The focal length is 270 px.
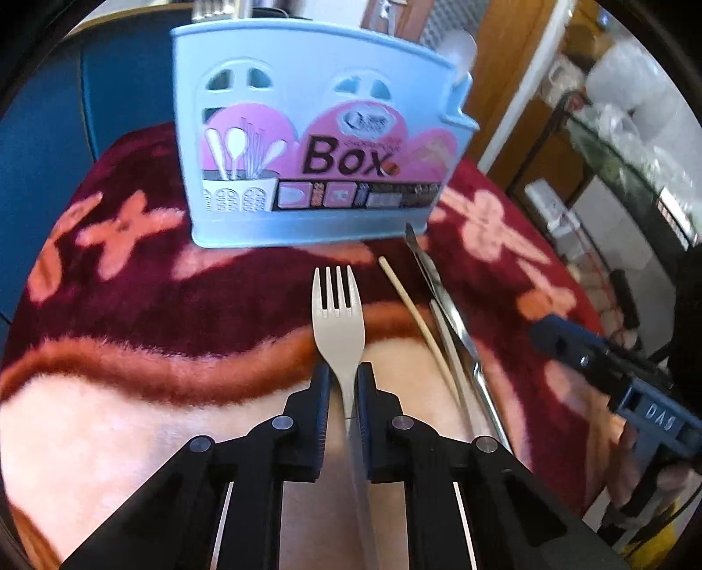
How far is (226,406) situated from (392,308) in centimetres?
10.4

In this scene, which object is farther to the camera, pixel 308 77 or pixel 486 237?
pixel 486 237

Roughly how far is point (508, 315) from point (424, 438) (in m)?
0.149

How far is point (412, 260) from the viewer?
0.630 feet

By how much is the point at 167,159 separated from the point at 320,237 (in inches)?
8.08

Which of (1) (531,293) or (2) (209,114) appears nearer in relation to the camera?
(2) (209,114)

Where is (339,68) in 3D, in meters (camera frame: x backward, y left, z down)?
(-0.091, 0.003, -0.107)

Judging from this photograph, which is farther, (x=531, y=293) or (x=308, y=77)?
(x=531, y=293)

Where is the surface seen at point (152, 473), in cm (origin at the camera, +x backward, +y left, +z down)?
(-7.7, 8.4, 7.5)

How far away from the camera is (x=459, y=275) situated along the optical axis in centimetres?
19.3

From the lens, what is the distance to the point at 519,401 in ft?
0.452

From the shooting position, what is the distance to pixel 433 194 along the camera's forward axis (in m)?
0.187

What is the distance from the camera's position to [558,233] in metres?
0.305

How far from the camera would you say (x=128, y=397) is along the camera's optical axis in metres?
0.091

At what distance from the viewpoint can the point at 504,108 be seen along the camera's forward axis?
986 millimetres

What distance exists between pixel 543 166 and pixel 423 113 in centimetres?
106.1

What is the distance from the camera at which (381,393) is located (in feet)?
0.317

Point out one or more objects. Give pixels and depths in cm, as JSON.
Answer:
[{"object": "metal knife", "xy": [443, 303], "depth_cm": 16.2}, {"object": "pale plastic fork", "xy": [338, 325], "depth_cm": 13.6}, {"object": "thin wooden chopstick", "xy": [420, 321], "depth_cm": 15.1}]
